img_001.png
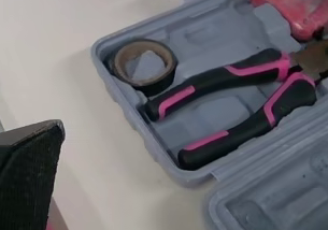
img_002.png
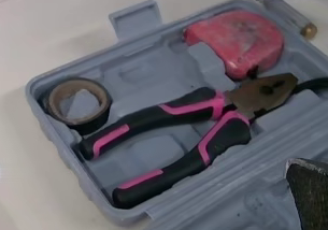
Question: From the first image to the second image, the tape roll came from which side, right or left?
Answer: right

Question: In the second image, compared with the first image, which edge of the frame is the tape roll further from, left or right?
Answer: right

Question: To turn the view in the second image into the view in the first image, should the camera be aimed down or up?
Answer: down

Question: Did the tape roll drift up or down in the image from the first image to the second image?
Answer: down

